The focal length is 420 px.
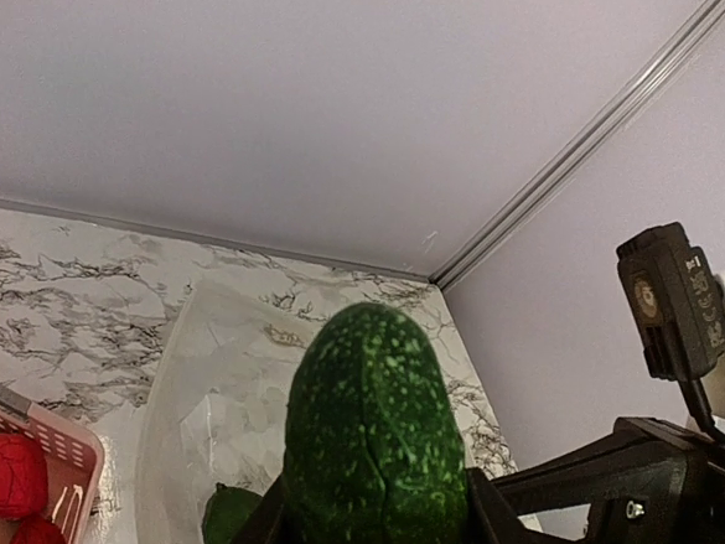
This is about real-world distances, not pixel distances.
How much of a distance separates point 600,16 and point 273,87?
43.4 cm

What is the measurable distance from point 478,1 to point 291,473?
1.582 ft

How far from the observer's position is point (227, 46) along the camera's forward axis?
358 millimetres

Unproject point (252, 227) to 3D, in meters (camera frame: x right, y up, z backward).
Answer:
(-0.153, 0.062, -0.565)

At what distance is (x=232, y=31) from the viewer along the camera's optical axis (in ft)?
1.138

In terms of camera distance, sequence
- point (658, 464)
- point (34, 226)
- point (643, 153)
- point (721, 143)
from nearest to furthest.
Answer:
point (658, 464) < point (34, 226) < point (721, 143) < point (643, 153)

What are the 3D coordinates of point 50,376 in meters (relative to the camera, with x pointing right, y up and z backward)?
(-0.290, -0.096, -0.306)

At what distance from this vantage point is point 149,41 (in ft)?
1.064

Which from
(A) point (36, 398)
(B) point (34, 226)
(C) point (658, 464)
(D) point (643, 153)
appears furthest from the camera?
(D) point (643, 153)

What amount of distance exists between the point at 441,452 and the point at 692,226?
0.608 meters

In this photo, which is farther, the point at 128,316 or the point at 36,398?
the point at 128,316

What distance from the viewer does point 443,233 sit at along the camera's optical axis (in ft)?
2.321

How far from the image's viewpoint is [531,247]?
67.8cm

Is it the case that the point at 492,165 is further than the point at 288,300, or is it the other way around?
the point at 492,165

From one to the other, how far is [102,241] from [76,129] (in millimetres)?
134

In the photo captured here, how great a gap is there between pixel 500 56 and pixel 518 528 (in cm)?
51.7

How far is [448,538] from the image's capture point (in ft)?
0.207

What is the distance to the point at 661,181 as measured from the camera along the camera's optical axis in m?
0.503

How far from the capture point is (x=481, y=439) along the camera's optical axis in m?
0.581

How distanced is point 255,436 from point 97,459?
0.622ft

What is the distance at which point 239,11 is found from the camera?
0.333m

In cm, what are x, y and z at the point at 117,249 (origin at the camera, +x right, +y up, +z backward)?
(-28.8, 2.6, -43.4)

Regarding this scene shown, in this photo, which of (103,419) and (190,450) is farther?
(190,450)
